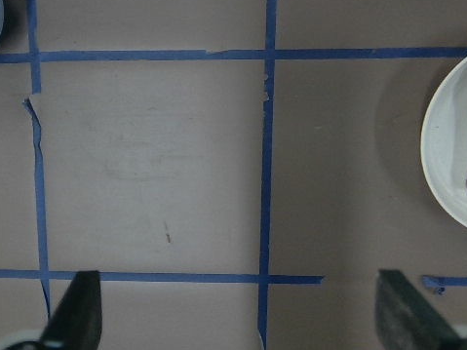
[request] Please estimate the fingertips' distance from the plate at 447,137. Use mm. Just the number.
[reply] 389
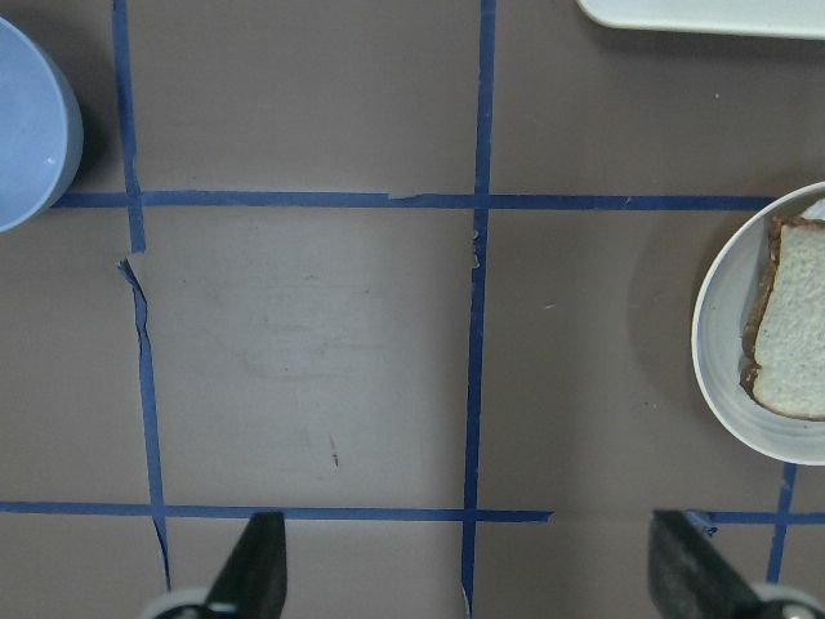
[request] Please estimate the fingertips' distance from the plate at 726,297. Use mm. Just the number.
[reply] 341
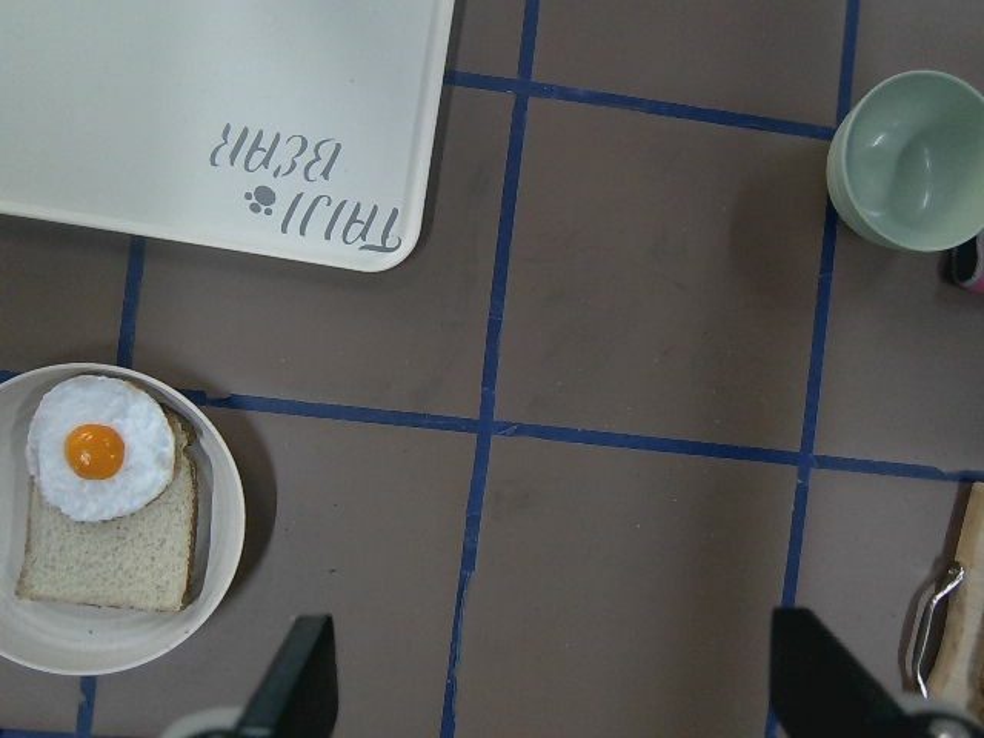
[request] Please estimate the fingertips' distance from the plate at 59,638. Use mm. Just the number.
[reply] 444
